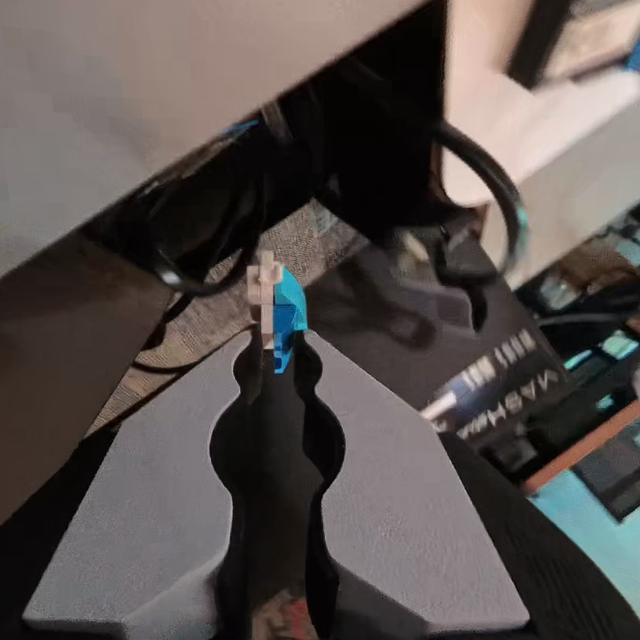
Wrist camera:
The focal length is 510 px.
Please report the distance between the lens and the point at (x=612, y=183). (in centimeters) 25.2cm
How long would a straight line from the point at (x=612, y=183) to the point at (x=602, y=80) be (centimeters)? 9.2cm
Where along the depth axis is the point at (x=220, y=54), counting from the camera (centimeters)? 9.7cm
